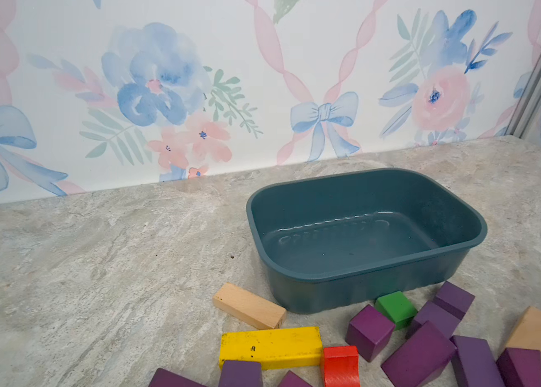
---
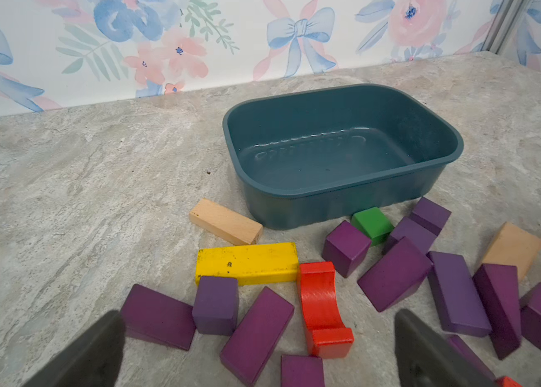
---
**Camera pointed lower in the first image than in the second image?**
No

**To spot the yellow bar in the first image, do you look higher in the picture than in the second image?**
No

